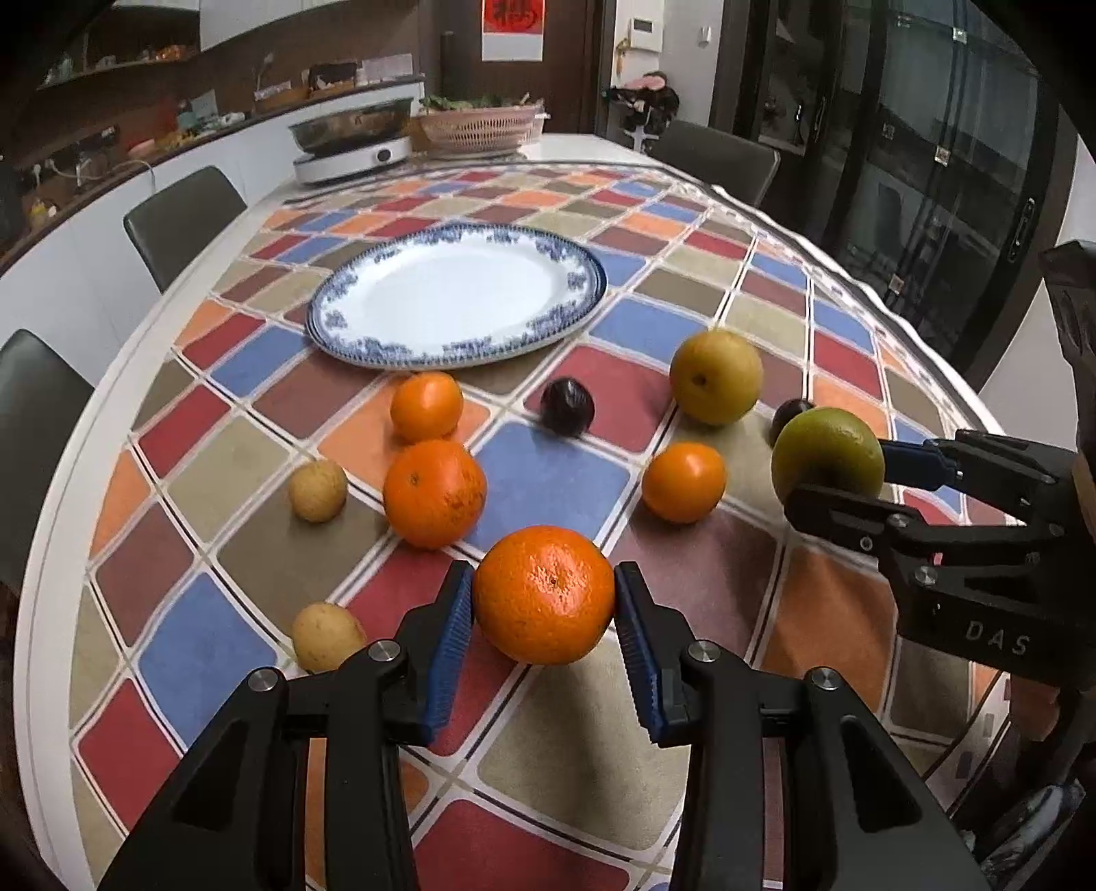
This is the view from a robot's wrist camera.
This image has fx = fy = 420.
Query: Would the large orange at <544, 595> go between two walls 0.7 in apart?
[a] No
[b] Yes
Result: a
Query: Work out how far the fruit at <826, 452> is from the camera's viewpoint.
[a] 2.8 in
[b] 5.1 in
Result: b
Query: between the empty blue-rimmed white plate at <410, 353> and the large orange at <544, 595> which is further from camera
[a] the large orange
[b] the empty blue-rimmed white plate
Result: b
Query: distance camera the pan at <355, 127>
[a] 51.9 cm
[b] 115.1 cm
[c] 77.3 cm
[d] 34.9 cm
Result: a
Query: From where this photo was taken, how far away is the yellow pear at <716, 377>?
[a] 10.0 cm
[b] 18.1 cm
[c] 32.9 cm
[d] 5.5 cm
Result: b
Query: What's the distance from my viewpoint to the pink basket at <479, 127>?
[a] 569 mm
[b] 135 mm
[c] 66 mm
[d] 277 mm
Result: a
